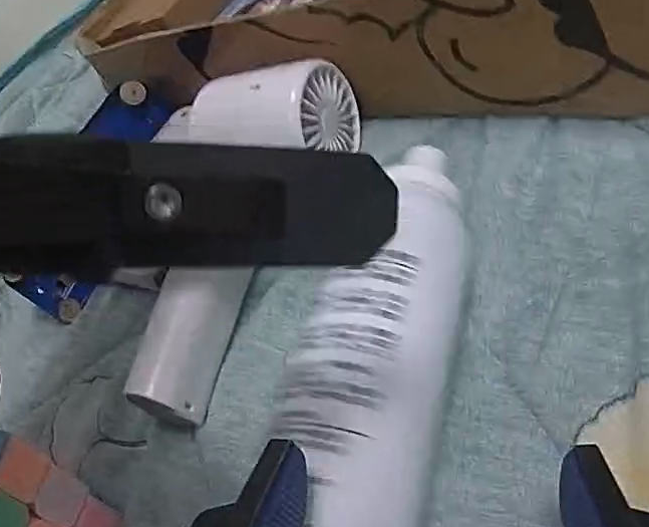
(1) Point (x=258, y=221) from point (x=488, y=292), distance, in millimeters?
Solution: roughly 114 mm
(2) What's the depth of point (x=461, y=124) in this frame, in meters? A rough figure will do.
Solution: Estimated at 0.24 m.
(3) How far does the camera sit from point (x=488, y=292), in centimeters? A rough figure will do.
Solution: Looks like 19 cm.
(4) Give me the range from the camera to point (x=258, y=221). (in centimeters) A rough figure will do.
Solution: Roughly 10 cm.
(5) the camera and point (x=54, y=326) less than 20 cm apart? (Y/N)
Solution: N
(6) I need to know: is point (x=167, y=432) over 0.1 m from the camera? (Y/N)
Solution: Y
